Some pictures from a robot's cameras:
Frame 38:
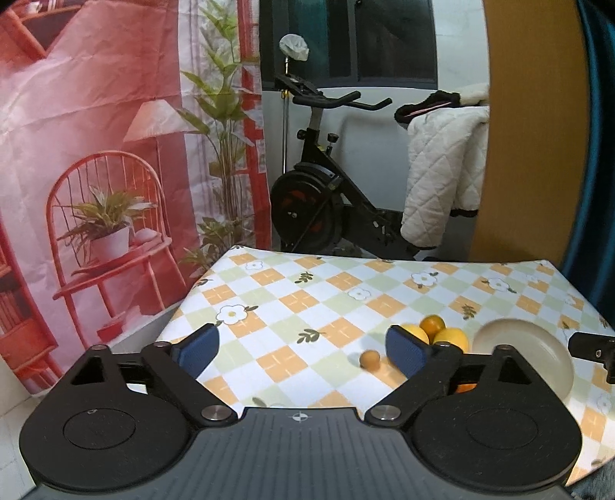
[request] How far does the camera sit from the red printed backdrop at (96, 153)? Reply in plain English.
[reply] The red printed backdrop at (96, 153) sits 632 mm from the camera.
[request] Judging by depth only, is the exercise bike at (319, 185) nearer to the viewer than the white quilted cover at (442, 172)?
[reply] no
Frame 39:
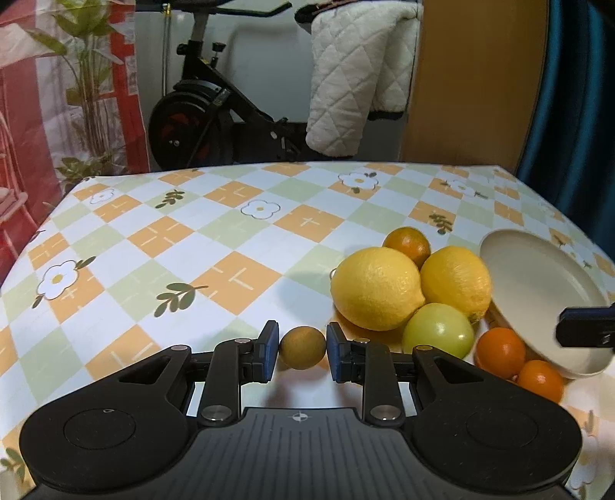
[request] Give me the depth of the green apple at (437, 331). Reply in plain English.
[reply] The picture puts the green apple at (437, 331) at a depth of 154 mm.
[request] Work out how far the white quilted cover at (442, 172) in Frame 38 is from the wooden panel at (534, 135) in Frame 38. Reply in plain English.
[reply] The distance separating the white quilted cover at (442, 172) in Frame 38 and the wooden panel at (534, 135) in Frame 38 is roughly 358 mm.
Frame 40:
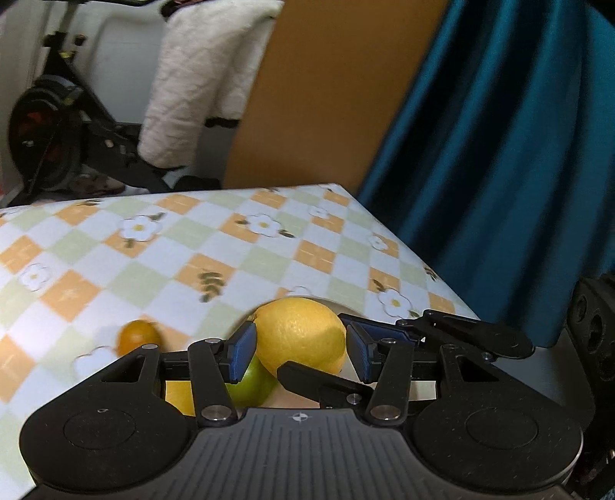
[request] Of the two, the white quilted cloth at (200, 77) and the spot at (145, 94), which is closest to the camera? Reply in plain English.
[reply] Of the white quilted cloth at (200, 77) and the spot at (145, 94), the camera is closer to the white quilted cloth at (200, 77).
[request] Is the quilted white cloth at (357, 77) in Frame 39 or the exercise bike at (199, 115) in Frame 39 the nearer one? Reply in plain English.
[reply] For the quilted white cloth at (357, 77) in Frame 39 versus the exercise bike at (199, 115) in Frame 39, closer to the camera is the quilted white cloth.
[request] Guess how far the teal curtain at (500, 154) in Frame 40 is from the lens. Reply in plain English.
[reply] Seen from the camera, the teal curtain at (500, 154) in Frame 40 lies at a depth of 449 mm.
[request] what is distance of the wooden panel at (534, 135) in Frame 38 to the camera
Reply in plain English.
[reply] The wooden panel at (534, 135) in Frame 38 is at a depth of 522 mm.
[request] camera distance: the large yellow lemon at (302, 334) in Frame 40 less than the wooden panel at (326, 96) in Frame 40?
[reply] yes
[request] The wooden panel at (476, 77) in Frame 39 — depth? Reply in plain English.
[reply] The distance from the camera to the wooden panel at (476, 77) in Frame 39 is 463 mm.
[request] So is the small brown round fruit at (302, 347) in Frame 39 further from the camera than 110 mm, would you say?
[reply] yes
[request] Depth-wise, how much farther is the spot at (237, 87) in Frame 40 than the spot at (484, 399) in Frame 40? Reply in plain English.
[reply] How much farther the spot at (237, 87) in Frame 40 is than the spot at (484, 399) in Frame 40 from the camera: 590 mm.
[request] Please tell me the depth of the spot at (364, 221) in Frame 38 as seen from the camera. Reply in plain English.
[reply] The estimated depth of the spot at (364, 221) in Frame 38 from the camera is 1322 mm.
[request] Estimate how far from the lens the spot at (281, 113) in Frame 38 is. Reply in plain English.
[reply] The spot at (281, 113) in Frame 38 lies at roughly 1592 mm from the camera.
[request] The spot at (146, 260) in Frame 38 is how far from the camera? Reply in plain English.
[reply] The spot at (146, 260) in Frame 38 sits 881 mm from the camera.
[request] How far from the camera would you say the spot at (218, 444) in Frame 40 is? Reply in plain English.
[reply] Relative to the camera, the spot at (218, 444) in Frame 40 sits at a depth of 49 mm.
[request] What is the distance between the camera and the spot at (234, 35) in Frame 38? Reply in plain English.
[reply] From where the picture was taken, the spot at (234, 35) in Frame 38 is about 843 mm away.
